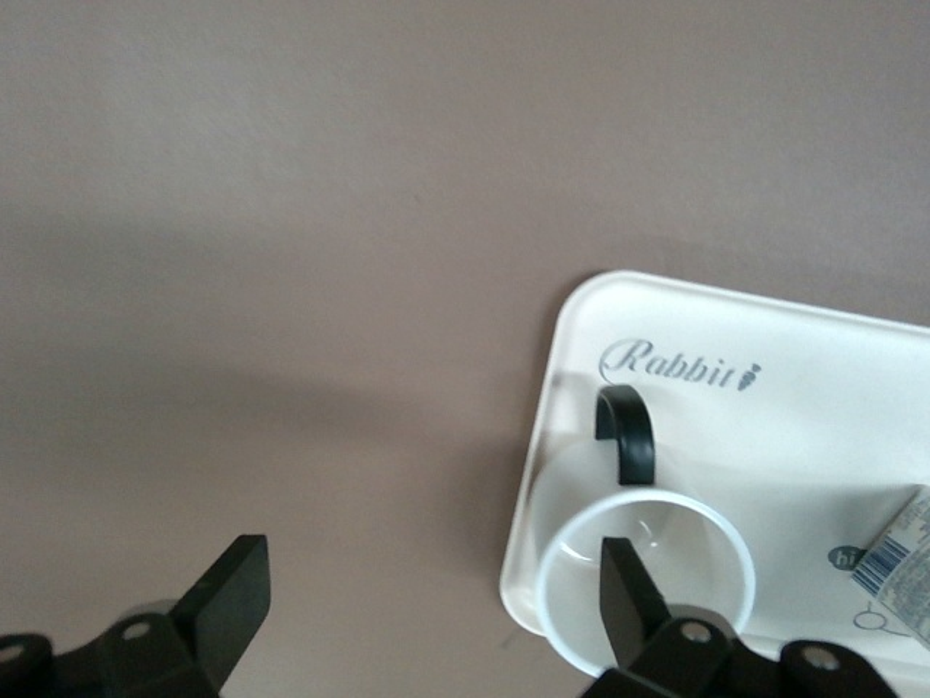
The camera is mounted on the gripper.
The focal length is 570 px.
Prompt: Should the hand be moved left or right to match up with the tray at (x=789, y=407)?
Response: right

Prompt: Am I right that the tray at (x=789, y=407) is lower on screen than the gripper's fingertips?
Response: no

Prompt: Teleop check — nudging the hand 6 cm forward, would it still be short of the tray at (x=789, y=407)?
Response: yes

